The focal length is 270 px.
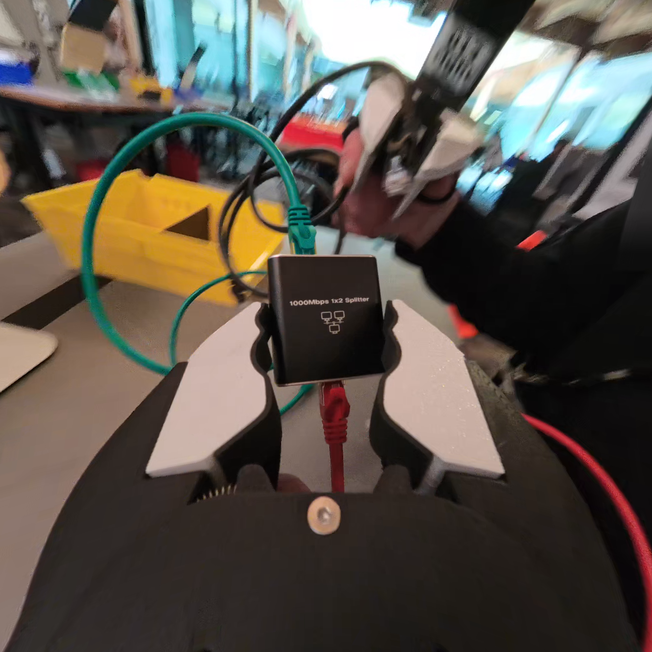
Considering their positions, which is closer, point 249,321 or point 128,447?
point 128,447

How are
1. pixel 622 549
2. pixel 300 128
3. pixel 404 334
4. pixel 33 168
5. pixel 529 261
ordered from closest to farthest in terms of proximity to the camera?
pixel 404 334, pixel 622 549, pixel 529 261, pixel 300 128, pixel 33 168

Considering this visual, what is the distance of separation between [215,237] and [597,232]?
0.607 metres

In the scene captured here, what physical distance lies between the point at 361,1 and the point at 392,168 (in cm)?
731.7

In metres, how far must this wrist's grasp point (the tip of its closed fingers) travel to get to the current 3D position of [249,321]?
0.047

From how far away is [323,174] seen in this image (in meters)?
1.458

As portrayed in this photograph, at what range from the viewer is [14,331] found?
1.023 feet

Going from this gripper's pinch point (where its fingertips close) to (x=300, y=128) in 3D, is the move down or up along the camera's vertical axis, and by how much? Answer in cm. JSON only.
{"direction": "up", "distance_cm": 110.3}

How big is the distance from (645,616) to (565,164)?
215.3cm

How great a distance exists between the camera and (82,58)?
1789mm

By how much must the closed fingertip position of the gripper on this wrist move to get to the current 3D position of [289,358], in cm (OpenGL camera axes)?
(-1.6, -2.5, 2.5)

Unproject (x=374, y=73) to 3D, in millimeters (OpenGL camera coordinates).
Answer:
(30, 155, -168)

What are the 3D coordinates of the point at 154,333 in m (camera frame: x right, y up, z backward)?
(-0.222, -0.009, -0.353)

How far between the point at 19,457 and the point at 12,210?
106.51 inches

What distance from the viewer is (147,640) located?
1.45 inches

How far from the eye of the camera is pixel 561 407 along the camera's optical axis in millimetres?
323

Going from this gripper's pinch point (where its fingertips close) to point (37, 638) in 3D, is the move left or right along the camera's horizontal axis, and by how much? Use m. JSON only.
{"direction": "left", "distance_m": 0.042}

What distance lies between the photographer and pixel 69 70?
1.755m

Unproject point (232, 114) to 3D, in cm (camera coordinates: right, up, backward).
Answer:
(-119.5, 268.5, -348.0)

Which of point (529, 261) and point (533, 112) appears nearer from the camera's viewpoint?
point (529, 261)

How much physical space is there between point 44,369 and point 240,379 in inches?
13.40

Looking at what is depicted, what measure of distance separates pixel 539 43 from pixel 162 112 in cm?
628.0

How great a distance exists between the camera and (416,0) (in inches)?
192.05

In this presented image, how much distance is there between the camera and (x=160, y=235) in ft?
1.144

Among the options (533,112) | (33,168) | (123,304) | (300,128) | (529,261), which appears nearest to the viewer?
(529,261)

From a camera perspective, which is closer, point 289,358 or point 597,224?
point 289,358

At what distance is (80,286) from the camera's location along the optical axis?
393mm
